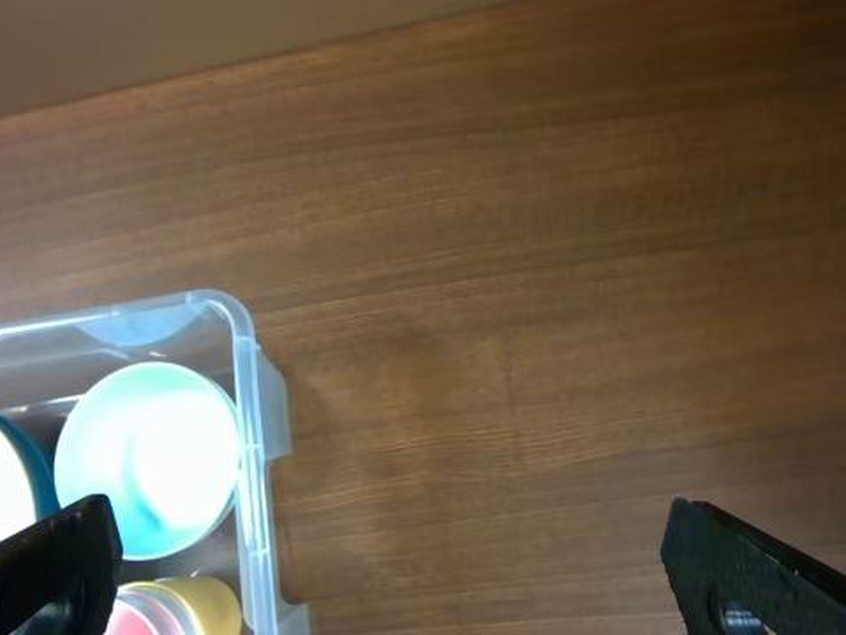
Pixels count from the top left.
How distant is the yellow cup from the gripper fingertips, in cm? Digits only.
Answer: 30.4
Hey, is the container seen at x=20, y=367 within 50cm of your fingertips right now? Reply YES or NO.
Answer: YES
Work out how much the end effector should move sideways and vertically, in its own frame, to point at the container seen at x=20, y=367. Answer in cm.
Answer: 25.3 left and 11.3 down
